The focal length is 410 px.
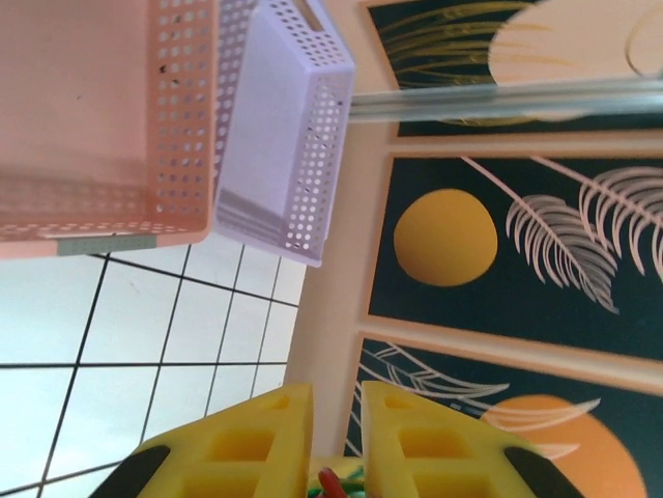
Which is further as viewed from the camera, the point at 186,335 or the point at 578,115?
the point at 578,115

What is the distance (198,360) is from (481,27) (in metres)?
0.61

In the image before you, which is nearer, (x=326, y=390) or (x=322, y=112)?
(x=322, y=112)

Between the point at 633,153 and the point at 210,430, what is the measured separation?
772 mm

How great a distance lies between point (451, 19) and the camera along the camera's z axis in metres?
0.59

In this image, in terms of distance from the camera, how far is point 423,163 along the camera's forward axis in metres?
0.78

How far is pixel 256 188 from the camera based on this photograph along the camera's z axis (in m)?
0.58

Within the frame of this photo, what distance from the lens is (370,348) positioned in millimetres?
730

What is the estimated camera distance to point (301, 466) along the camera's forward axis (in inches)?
2.84

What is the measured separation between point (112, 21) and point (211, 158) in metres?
0.15

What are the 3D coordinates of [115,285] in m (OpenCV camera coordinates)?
(-0.208, 0.033, 0.396)

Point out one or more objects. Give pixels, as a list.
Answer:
- green wire [352, 485]

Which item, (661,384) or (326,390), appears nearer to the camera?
(661,384)

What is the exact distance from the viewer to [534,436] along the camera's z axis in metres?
0.60

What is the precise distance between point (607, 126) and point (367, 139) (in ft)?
1.36

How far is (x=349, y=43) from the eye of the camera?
2.227 ft

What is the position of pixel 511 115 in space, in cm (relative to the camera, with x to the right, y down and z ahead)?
(32.3, -24.1, 72.3)

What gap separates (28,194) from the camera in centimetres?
31.6
